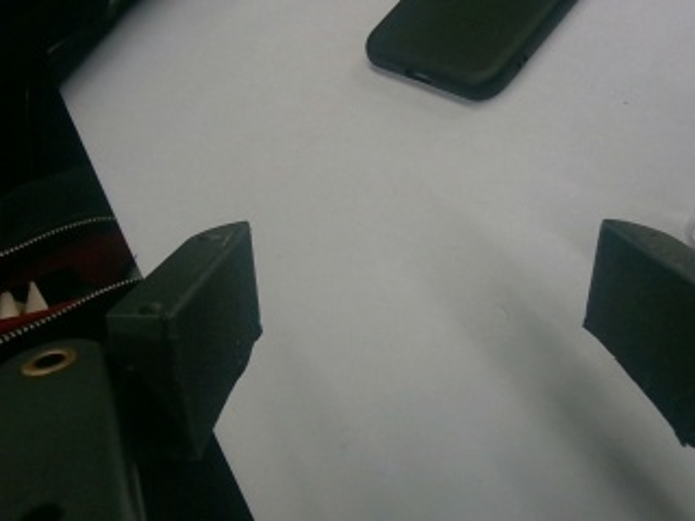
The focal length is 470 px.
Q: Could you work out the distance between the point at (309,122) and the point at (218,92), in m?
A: About 0.083 metres
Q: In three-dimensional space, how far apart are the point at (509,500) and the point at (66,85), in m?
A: About 0.427 metres
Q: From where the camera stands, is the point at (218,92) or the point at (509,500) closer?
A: The point at (509,500)
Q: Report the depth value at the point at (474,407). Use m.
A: About 0.135 metres
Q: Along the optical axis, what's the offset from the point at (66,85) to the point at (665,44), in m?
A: About -0.232 metres
